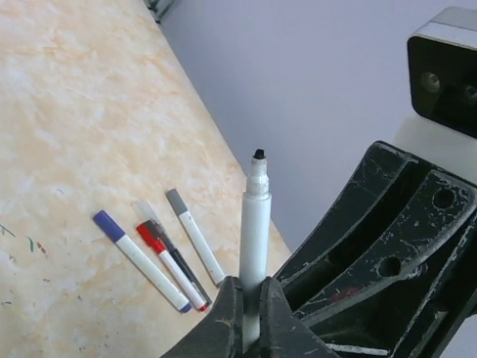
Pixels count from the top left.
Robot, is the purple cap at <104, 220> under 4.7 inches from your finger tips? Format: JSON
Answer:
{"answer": false}
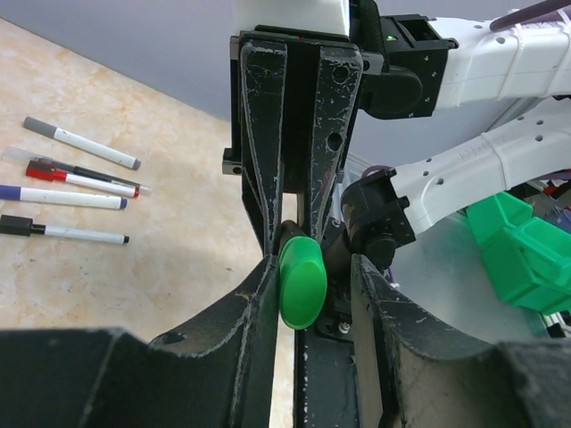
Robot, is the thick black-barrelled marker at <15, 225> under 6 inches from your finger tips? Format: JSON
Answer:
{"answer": false}
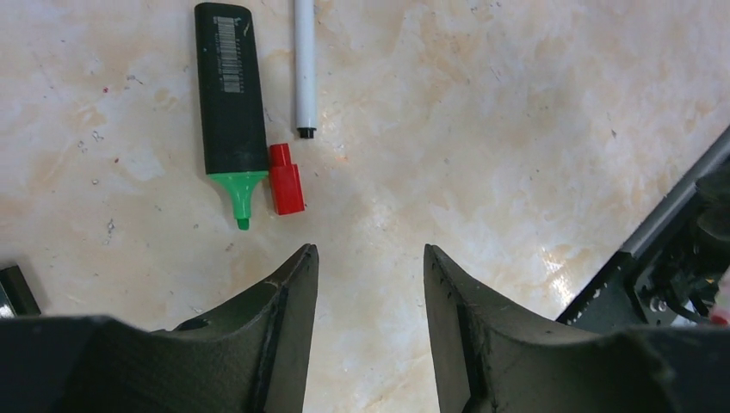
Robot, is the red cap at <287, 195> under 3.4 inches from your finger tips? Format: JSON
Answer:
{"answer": true}
